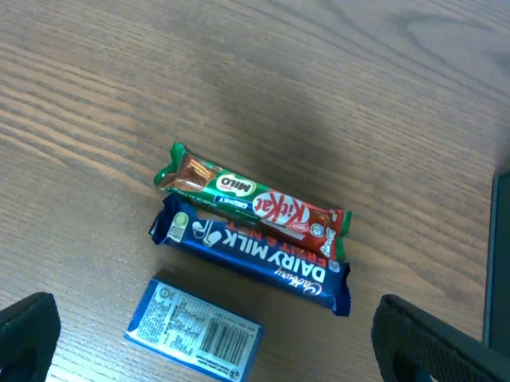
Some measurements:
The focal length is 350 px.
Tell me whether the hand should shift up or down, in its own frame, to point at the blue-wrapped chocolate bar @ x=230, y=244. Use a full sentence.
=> For pointing at the blue-wrapped chocolate bar @ x=230, y=244, the required vertical shift in the gripper's own frame is down.
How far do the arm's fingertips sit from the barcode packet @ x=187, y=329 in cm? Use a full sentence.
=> The barcode packet @ x=187, y=329 is located 12.0 cm from the end effector's fingertips.
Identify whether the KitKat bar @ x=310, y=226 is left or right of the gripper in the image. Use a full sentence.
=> To center on the KitKat bar @ x=310, y=226, the arm must translate right.
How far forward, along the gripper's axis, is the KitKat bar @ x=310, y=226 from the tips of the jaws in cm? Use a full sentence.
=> Along the gripper's pointing direction, the KitKat bar @ x=310, y=226 lies ahead of the fingertips by 13.1 cm.
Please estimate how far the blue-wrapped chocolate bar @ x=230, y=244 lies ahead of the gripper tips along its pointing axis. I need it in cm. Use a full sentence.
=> Moving straight along its axis, the tool tip reaches the level of the blue-wrapped chocolate bar @ x=230, y=244 after 11.9 cm.
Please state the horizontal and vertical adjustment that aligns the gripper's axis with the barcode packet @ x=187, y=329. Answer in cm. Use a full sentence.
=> The alignment correction needed for the barcode packet @ x=187, y=329 in the tool frame is 1.5 cm left and 9.1 cm down.
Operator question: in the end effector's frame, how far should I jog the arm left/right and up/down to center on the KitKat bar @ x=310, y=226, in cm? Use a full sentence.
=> To line the gripper up with the KitKat bar @ x=310, y=226 in its own frame, it should move 6.7 cm right and 5.4 cm down.
